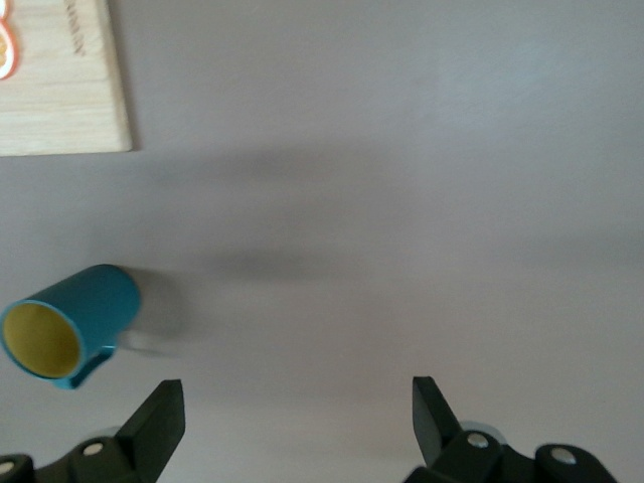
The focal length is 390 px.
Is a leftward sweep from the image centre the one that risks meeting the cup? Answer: yes
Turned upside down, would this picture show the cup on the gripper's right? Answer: yes
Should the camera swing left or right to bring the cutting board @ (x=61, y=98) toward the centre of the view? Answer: left
